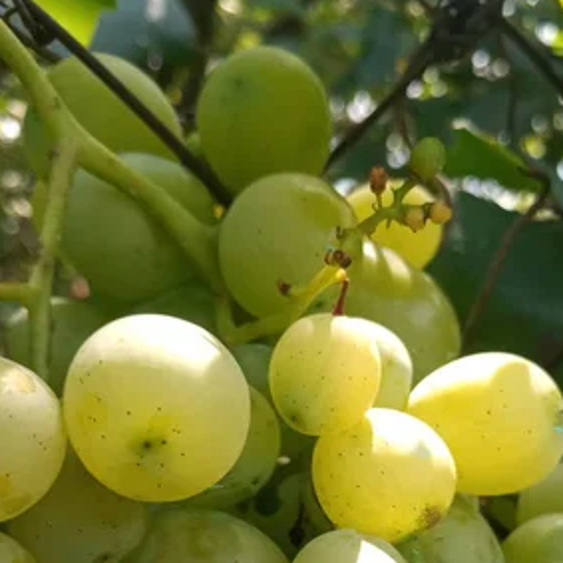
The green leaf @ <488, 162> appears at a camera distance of 0.262 m.
